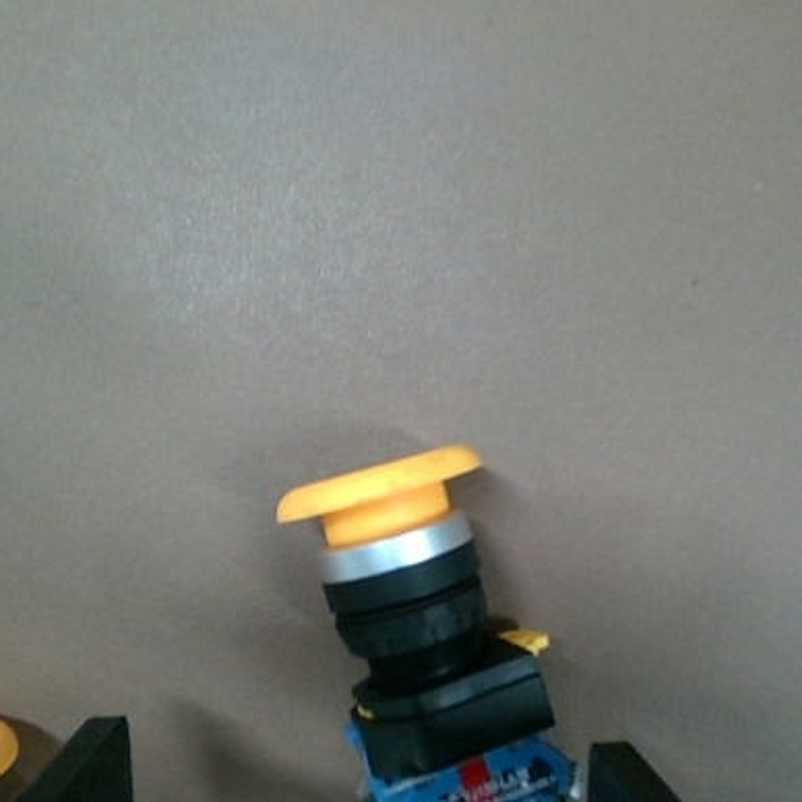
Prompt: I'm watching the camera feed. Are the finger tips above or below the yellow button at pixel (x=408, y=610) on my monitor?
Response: below

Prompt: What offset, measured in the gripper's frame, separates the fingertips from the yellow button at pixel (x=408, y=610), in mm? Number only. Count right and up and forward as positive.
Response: [8, 34, -19]

